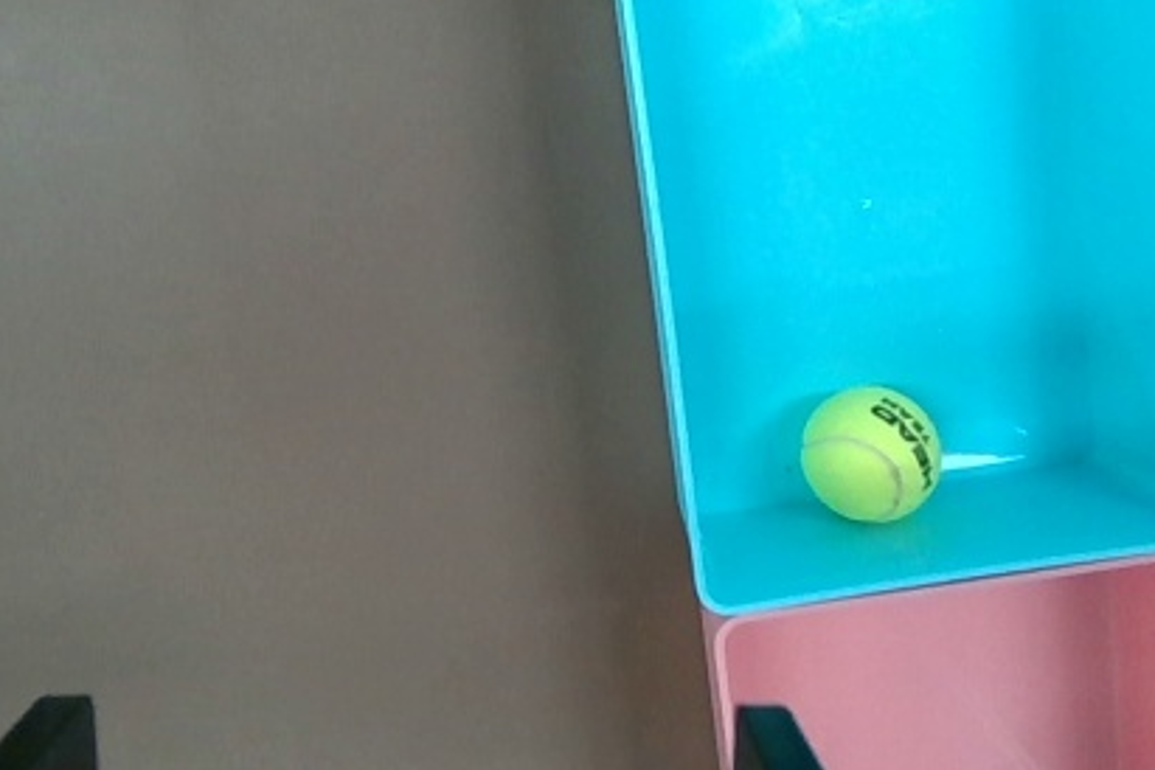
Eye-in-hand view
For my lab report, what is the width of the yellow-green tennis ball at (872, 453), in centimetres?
6.4 cm
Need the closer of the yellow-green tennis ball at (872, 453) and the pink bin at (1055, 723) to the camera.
The yellow-green tennis ball
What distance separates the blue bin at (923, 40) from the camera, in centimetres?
53.9 cm
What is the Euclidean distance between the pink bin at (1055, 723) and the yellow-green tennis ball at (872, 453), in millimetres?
220 mm
